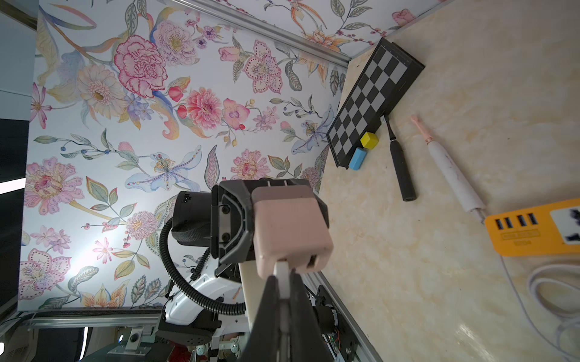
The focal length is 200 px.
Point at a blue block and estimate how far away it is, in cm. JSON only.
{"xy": [357, 158], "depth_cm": 56.7}
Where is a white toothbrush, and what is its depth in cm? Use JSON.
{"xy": [452, 175], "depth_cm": 33.3}
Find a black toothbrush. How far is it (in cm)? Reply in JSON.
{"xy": [400, 166], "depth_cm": 43.4}
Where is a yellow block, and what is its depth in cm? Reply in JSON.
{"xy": [369, 139], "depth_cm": 52.9}
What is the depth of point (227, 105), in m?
0.727
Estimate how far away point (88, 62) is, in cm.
60.3
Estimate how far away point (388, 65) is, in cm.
49.4
